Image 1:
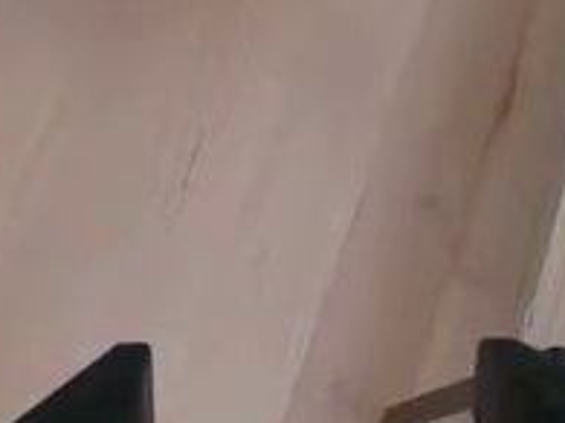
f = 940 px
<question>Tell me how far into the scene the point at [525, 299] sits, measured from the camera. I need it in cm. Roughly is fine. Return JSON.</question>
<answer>{"value_cm": 26}</answer>
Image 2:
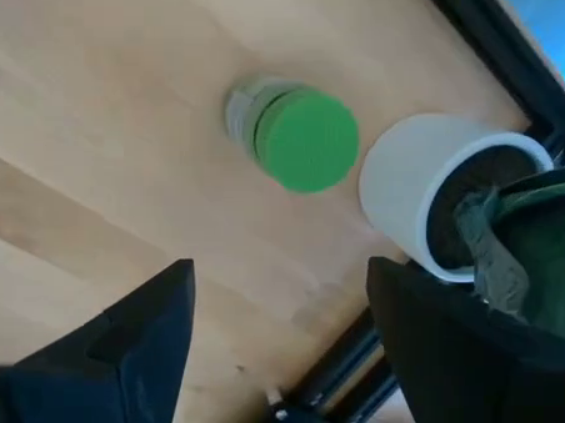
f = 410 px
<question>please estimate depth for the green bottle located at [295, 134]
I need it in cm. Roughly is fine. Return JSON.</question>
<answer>{"value_cm": 17}</answer>
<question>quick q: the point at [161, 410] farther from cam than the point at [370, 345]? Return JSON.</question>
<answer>{"value": false}</answer>
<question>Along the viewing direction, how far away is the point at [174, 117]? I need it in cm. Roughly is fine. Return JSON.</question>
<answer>{"value_cm": 24}</answer>
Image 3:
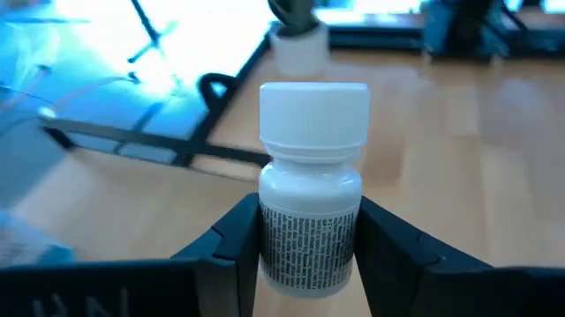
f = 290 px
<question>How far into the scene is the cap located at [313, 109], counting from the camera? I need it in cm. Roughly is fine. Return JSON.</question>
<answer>{"value_cm": 9}</answer>
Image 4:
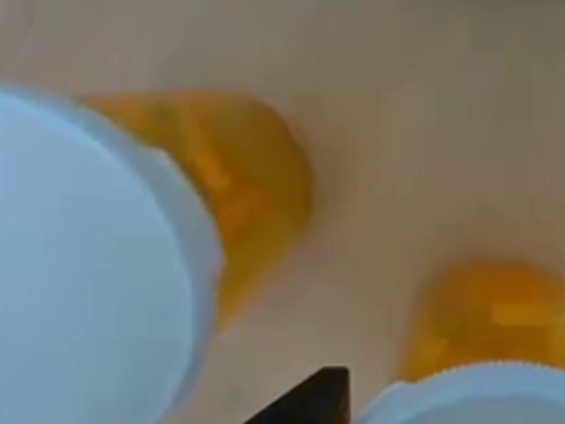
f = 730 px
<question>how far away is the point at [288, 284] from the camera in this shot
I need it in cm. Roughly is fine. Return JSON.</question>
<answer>{"value_cm": 31}</answer>
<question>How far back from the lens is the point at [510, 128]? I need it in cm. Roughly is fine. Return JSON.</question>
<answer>{"value_cm": 27}</answer>
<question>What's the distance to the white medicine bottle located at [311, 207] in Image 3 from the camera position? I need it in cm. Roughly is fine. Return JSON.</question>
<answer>{"value_cm": 9}</answer>
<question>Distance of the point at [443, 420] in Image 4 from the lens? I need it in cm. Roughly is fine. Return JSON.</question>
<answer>{"value_cm": 7}</answer>
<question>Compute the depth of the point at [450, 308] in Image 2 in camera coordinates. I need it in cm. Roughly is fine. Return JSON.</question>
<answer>{"value_cm": 8}</answer>
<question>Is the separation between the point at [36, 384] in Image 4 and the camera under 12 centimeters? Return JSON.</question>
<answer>{"value": true}</answer>
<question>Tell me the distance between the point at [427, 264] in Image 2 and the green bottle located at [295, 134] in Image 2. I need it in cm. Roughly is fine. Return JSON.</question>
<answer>{"value_cm": 12}</answer>
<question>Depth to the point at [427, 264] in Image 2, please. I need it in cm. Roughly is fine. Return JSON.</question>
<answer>{"value_cm": 25}</answer>
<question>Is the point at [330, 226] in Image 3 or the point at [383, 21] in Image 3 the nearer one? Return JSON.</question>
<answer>{"value": "point at [330, 226] in Image 3"}</answer>
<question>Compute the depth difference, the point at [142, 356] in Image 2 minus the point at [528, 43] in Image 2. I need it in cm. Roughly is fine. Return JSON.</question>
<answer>{"value_cm": -20}</answer>
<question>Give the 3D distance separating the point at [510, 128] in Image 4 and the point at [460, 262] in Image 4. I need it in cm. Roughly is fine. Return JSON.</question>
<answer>{"value_cm": 6}</answer>
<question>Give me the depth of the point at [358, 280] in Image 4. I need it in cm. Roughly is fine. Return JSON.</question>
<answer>{"value_cm": 30}</answer>
